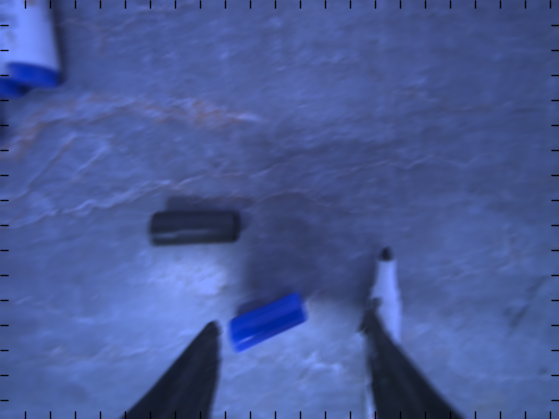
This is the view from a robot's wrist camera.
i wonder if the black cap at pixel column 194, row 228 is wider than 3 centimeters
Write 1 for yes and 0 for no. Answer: 0
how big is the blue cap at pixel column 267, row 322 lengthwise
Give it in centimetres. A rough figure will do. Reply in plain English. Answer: It's about 4 centimeters long.
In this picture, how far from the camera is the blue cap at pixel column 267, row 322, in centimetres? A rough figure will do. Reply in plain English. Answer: Approximately 11 centimeters.
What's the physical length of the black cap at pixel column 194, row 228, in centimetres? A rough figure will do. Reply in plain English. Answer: Maybe 4 centimeters.
